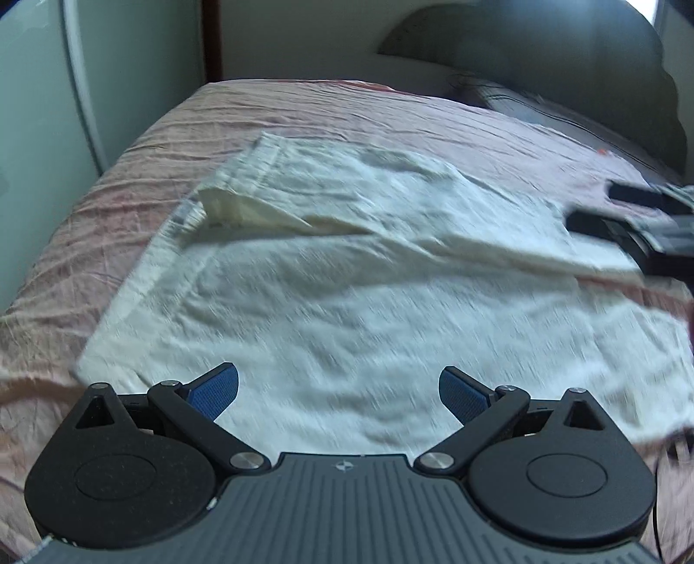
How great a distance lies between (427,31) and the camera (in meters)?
0.94

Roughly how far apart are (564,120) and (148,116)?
1.52 meters

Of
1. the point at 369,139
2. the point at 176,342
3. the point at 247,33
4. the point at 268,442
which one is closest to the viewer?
the point at 268,442

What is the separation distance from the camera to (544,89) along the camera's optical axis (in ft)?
3.28

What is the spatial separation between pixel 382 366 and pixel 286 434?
81mm

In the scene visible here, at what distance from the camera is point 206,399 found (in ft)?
0.34

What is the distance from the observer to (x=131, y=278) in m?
0.23

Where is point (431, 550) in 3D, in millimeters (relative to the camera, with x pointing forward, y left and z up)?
(37, -14, -41)

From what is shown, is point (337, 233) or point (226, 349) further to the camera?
point (337, 233)

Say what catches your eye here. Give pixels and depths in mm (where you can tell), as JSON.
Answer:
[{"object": "dark headboard", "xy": [541, 78], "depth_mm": 967}, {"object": "pillow", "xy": [533, 109], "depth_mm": 876}, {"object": "pink bedsheet", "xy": [330, 109], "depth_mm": 484}, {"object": "pale green wardrobe door", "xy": [39, 130]}]

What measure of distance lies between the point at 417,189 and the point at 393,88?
112.0cm

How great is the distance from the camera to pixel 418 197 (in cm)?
34.2

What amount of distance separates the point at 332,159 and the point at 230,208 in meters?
0.16

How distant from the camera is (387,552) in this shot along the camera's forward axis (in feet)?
0.12

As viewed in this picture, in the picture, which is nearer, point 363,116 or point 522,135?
point 363,116

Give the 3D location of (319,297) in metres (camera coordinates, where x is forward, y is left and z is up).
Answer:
(0.250, 0.020, -0.004)

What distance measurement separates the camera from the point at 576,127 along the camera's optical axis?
895mm

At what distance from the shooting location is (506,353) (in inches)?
9.07
